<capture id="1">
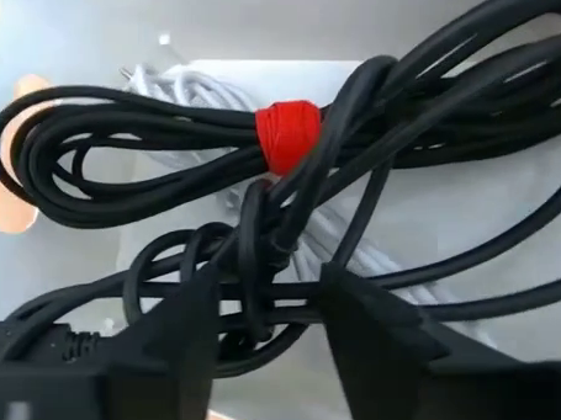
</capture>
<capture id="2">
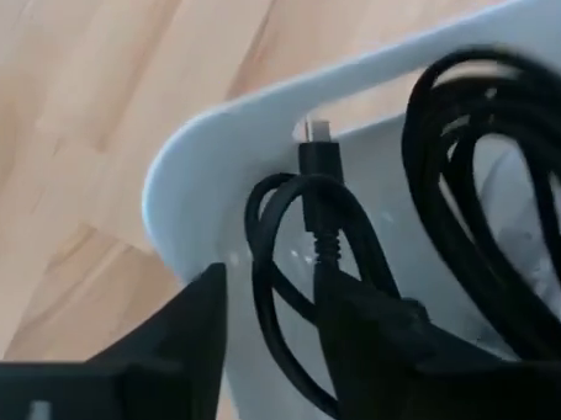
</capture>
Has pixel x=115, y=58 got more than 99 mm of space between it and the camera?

Yep.

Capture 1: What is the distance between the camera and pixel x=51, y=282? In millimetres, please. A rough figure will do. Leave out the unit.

169

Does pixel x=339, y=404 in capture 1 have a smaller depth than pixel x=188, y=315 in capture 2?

Nope.

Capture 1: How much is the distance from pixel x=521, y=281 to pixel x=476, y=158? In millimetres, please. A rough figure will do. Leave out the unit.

45

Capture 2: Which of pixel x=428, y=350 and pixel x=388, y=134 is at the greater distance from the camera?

pixel x=388, y=134

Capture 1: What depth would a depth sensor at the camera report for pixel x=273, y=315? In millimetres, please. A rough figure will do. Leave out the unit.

112

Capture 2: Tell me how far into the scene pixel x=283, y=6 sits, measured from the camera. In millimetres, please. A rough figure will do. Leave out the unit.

188

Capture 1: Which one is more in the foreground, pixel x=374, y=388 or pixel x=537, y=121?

pixel x=374, y=388

